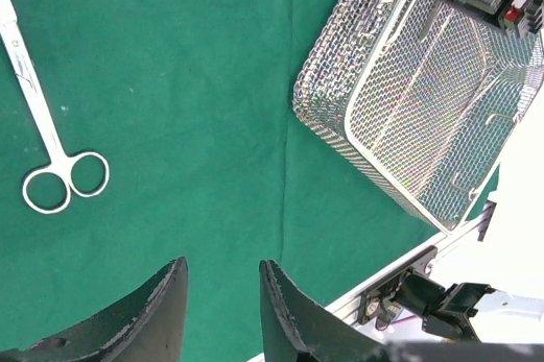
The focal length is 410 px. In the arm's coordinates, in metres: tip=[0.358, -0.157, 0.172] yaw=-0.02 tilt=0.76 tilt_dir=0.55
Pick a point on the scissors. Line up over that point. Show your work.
Scissors: pixel (61, 165)
Spot straight below the gripper: (79, 153)
Gap right in the image ~ -0.012 m
Gap up in the image ~ -0.005 m
Image right, in the arm's axes = (cos(yaw), sin(yaw)) = (cos(-0.02), sin(-0.02)) = (1.000, -0.020)
Image up, in the arm's axes = (-sin(yaw), cos(yaw)) = (0.020, 1.000)
Move = gap right * image right + gap up * image up = -0.012 * (1.000, -0.020) + (-0.005) * (0.020, 1.000) = (-0.012, -0.005) m
Target = tip + move = (0.358, -0.157) + (-0.012, -0.005) = (0.346, -0.162) m
Length of the move = sqrt((-0.012)**2 + (-0.005)**2) = 0.013 m
Lined up to begin with (within 0.02 m)? 0.013 < 0.02, so yes
